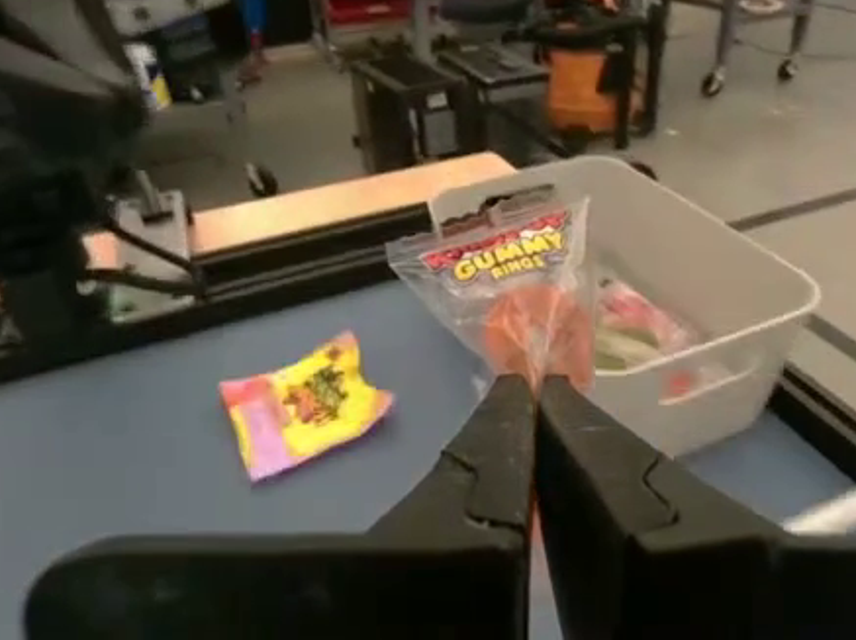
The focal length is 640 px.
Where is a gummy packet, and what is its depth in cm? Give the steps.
Location: (302, 408)
Edges: (236, 433), (365, 381)
Span in the image = √((365 - 236)² + (433 - 381)²) = 139 px
Physical span ≈ 7.2 cm
Depth = focal length · physical span / span in the image = 640 · 7.2 / 139 = 33.2 cm
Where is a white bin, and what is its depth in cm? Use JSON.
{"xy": [680, 257], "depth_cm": 38.6}
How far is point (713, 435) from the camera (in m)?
0.317
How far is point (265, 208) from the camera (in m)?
0.562
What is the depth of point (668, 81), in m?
3.561
